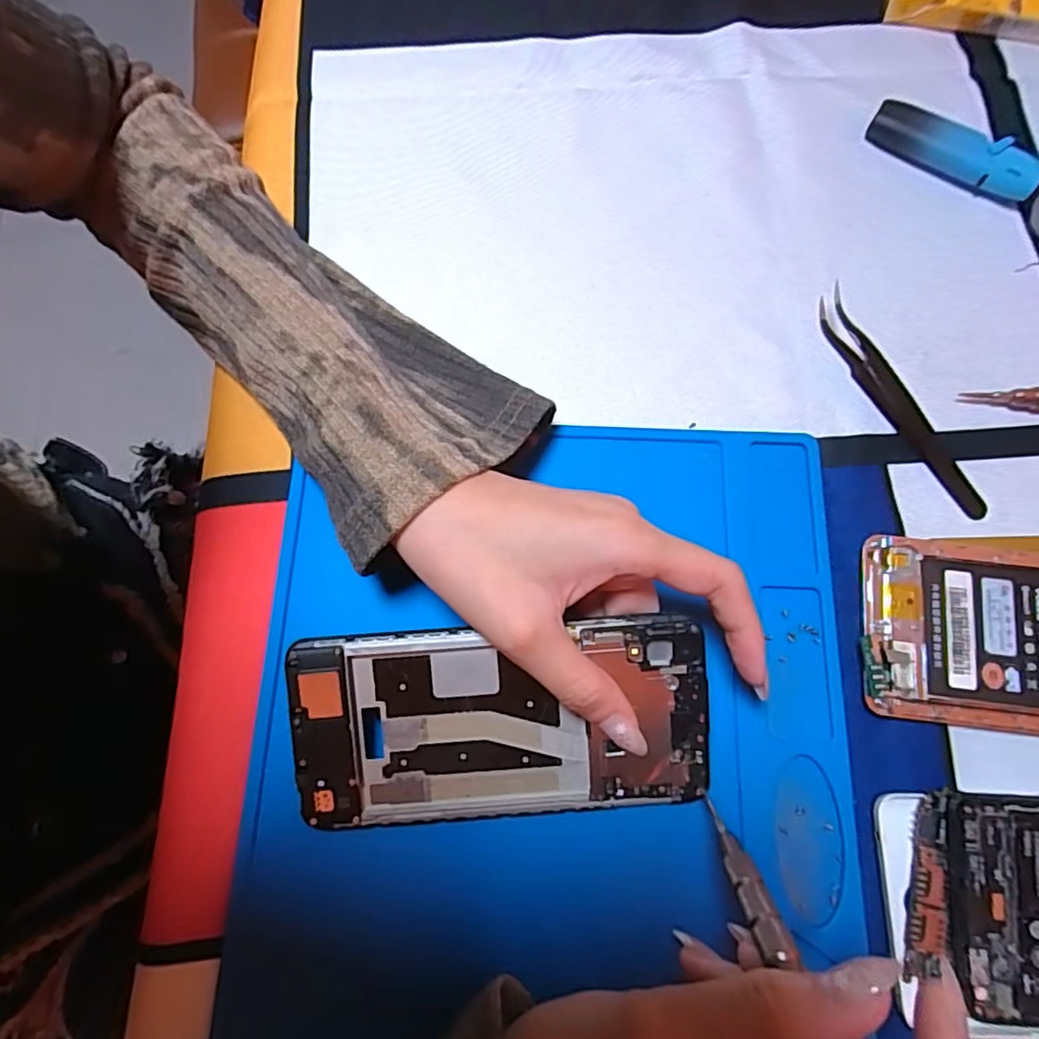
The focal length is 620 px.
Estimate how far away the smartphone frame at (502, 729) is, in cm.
22.5
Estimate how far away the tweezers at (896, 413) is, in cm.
27.2
